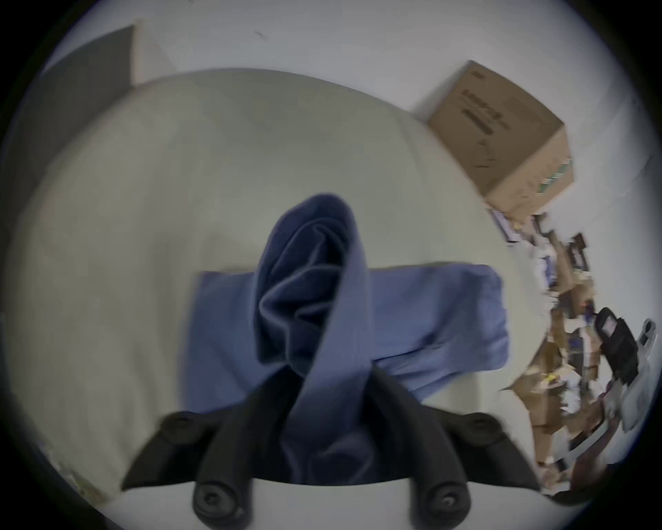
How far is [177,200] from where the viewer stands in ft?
0.571

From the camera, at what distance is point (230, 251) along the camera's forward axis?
178 millimetres

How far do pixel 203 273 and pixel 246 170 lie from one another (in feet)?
0.493

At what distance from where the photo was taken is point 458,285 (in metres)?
0.241

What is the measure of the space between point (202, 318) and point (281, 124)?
349 mm

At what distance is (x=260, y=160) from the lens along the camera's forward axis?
0.242 meters

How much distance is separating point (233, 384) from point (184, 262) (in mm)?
121

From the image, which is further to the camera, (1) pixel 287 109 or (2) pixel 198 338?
(1) pixel 287 109

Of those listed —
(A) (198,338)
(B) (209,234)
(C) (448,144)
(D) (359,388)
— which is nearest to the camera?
(D) (359,388)

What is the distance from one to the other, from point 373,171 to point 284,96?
0.328 meters

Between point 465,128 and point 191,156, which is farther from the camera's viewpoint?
point 465,128

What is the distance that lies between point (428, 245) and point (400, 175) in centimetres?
16.7

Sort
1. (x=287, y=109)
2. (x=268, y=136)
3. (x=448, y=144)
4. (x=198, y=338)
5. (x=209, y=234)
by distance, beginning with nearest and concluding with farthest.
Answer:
1. (x=198, y=338)
2. (x=209, y=234)
3. (x=268, y=136)
4. (x=287, y=109)
5. (x=448, y=144)

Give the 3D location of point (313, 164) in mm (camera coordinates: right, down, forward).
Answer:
(-28, -155, 274)

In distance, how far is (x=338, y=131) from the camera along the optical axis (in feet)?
1.161

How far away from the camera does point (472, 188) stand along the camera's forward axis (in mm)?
605

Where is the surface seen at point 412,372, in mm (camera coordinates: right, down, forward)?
(89, 117, 183)

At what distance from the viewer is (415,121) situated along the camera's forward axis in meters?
0.725

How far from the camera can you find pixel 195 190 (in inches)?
7.37

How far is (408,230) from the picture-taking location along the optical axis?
0.291 metres

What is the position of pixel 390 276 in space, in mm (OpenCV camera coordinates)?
(71, 12, 228)

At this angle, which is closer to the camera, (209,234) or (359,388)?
(359,388)

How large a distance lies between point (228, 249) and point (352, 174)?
0.227 meters
